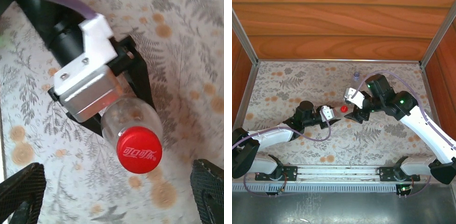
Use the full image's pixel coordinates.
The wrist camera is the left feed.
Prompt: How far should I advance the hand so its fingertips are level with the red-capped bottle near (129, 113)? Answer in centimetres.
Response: 8.4 cm

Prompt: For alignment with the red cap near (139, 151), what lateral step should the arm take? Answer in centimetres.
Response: Right 1.3 cm

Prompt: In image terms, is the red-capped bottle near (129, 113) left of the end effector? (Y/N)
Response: N

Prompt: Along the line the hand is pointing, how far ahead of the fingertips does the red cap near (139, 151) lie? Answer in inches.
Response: 1.1 in

